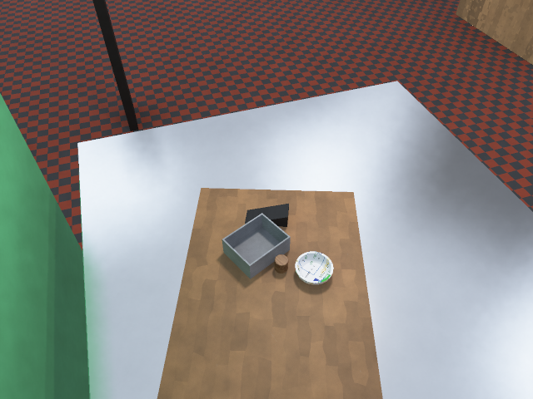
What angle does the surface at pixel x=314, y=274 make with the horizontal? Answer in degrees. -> ~0 deg
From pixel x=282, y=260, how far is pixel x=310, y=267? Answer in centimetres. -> ~7 cm
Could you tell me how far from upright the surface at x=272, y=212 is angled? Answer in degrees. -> ~71 deg
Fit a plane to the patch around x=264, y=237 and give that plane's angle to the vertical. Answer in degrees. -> ~90 deg
